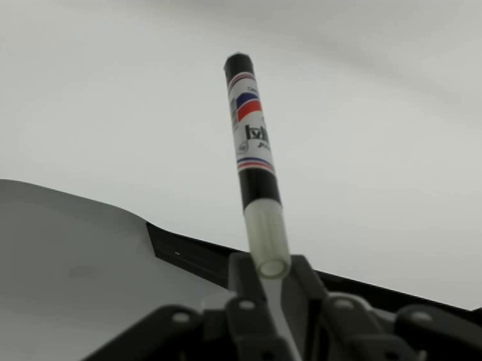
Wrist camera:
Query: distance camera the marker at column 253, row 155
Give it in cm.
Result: Roughly 18.9 cm.
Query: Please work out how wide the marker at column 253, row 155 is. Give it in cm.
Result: Roughly 1.4 cm.
